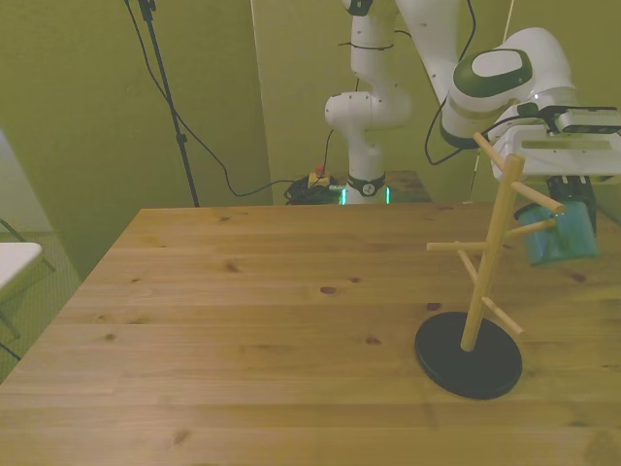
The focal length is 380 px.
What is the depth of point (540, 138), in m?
0.544
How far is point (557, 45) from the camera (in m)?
0.576
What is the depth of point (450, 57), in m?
0.723
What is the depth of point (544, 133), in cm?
54.3
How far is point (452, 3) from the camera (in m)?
0.670
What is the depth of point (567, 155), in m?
0.533
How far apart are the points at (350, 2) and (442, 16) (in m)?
0.227
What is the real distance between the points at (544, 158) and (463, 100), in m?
0.150
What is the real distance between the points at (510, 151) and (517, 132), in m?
0.037
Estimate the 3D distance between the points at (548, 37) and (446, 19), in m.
0.179
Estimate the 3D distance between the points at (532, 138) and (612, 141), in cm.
12.2
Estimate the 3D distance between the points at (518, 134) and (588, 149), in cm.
10.2
